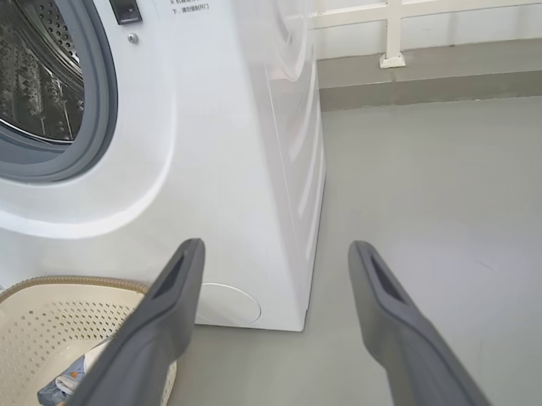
Determine whether point <299, 398> is positioned farther from the camera than point <359, 63>.
A: No
B: Yes
Answer:
A
Depth to point <202, 41>, please.
A: 45.3 cm
B: 8.8 cm
C: 15.2 cm
D: 26.3 cm
Answer:
D
Estimate how far from the lens point <83, 321> is.
A: 100.4 cm
B: 55.9 cm
Answer:
B
What's the distance from my viewpoint to point <236, 263>?
A: 42.9 cm
B: 27.1 cm
Answer:
A
